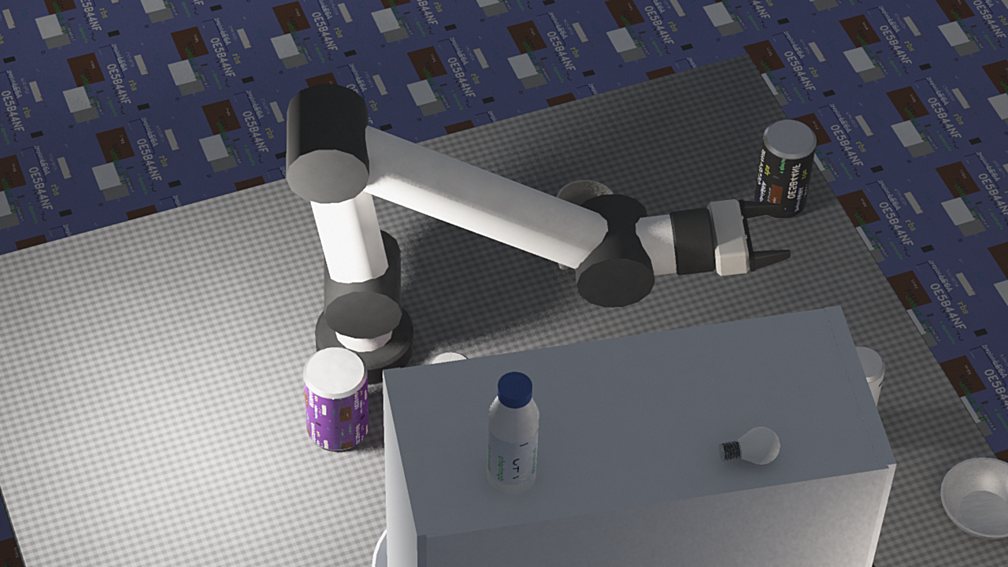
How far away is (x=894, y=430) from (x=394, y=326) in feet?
1.99

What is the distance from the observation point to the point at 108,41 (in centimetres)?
447.4

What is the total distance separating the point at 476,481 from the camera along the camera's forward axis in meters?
2.31

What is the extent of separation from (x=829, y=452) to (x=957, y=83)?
2.23 meters

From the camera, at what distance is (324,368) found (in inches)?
116.29

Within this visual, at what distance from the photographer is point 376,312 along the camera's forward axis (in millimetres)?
2984

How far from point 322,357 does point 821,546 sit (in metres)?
0.77

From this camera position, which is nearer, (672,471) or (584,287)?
(672,471)

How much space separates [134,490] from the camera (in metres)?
2.97

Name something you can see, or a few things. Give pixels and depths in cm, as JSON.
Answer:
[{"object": "bottle", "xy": [513, 435], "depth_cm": 222.9}, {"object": "can", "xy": [786, 167], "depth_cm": 317.6}]

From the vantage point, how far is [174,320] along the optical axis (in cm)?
313.2

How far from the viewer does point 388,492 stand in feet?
8.22

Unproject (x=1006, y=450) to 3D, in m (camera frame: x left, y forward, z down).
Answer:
(-0.775, 3.962, 0.257)

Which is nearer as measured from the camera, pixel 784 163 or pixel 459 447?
pixel 459 447

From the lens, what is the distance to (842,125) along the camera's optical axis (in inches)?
172.65

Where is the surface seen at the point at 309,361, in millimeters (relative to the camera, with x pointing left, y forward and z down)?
(224, 2959, 90)

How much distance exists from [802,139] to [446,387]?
0.95 meters

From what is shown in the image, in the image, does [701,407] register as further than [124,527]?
No
